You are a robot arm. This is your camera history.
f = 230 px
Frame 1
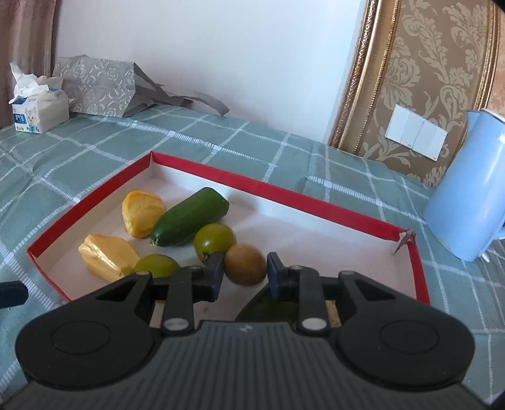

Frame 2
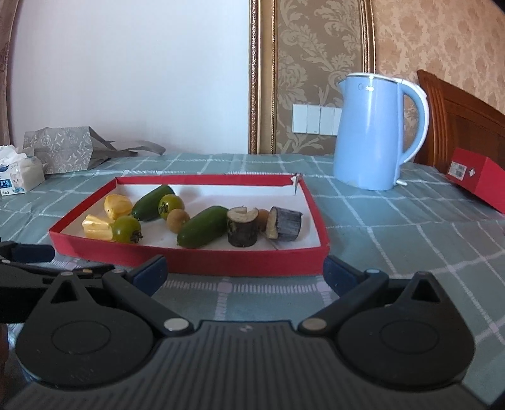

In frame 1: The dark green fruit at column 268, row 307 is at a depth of 12.7 cm.
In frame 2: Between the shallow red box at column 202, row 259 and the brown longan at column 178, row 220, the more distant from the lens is the brown longan.
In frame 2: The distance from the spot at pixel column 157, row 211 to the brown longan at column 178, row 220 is 4.9 cm.
